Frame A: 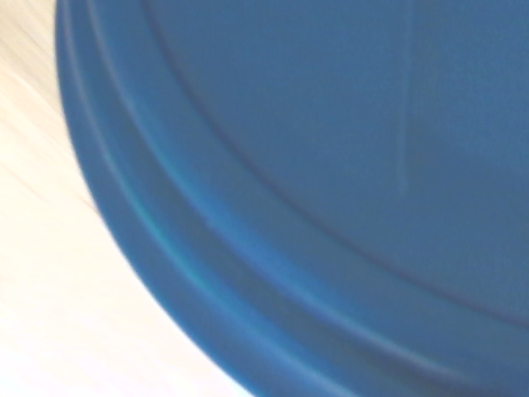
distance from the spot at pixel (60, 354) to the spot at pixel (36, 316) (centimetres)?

2.6 centimeters

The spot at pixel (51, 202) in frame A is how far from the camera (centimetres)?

38.0 centimeters

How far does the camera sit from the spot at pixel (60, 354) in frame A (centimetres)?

42.6 centimeters

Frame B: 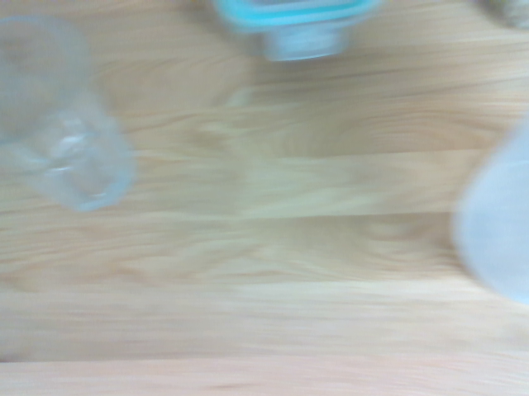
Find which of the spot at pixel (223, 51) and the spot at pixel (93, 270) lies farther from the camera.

the spot at pixel (223, 51)

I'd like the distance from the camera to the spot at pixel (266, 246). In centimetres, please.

36.9 centimeters

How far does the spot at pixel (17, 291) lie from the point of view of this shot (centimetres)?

36.9 centimeters

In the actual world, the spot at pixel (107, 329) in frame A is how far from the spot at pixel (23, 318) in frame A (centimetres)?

3.8 centimeters

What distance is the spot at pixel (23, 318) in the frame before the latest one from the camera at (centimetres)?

41.2 centimeters

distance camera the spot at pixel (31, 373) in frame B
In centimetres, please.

34.8 centimeters

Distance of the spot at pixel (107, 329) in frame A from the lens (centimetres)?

42.3 centimeters

